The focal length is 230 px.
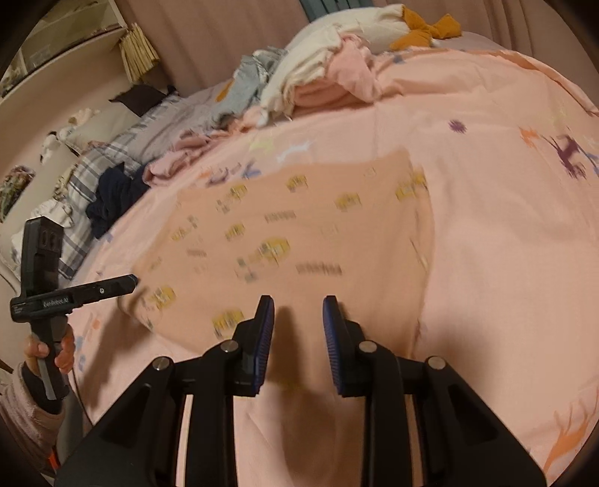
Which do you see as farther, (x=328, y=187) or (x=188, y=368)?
(x=328, y=187)

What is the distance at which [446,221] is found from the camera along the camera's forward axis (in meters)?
0.16

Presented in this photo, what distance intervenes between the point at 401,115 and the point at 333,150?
0.439 feet

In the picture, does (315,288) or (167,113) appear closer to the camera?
(315,288)

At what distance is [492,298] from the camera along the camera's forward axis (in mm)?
108

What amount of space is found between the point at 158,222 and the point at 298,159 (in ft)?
0.97

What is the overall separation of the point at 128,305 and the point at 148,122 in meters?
1.08

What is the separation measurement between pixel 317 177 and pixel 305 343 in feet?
0.57

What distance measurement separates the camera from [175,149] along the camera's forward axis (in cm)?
54.6

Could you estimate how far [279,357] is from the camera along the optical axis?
0.14 m

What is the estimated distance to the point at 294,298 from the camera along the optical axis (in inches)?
6.30

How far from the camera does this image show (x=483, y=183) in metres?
0.17

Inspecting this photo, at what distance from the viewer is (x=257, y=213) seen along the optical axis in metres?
0.24

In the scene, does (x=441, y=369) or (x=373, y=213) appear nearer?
(x=441, y=369)

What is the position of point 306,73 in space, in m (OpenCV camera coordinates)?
(0.010, -0.309, 0.332)

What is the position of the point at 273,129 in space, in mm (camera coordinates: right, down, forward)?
(-57, -241, 435)

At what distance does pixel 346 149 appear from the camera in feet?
0.94

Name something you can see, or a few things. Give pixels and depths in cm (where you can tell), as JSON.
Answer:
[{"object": "peach garment", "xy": [299, 232], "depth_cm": 19.9}, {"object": "dark navy garment", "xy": [112, 198], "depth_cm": 48.6}, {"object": "pink bed sheet", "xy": [505, 224]}, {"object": "shelf", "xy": [53, 53]}, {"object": "plaid pillow", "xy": [86, 175]}]
